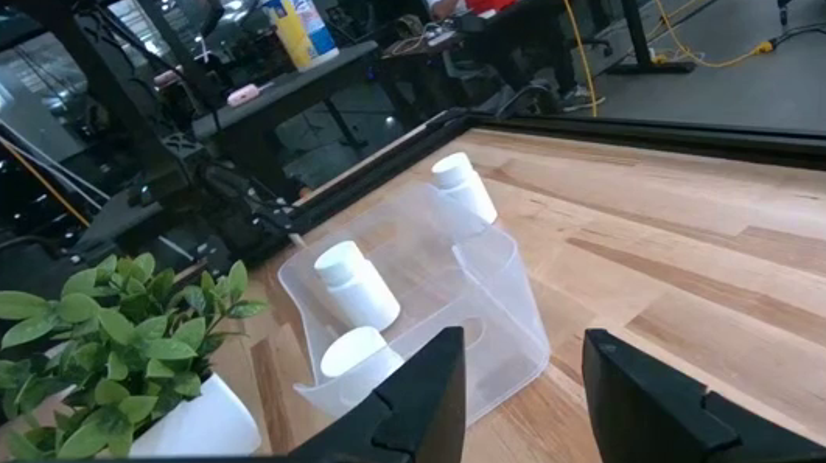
How far should the jaws open to grab the bottle at pixel (358, 289) (centimeters)? Reply in plain English.

The estimated width of the bottle at pixel (358, 289) is 3.9 cm.

From end to end, how long is the bottle at pixel (358, 289) (centimeters)? Reply in plain English.

Tip to tip, the bottle at pixel (358, 289) measures about 7.8 cm.

distance from camera to the bottle at pixel (358, 289) (centimeters)? Reply in plain English.

Measured from the camera, the bottle at pixel (358, 289) is 38.5 cm away.

